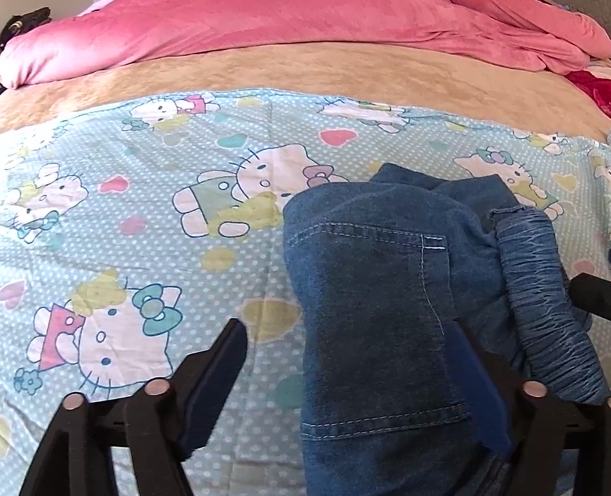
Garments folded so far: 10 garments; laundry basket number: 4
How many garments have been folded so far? 10 garments
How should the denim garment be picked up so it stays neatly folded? Grip all its layers together
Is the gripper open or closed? Open
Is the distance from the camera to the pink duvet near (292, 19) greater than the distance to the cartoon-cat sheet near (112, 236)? Yes.
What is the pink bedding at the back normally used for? It is normally used to keep someone warm in bed.
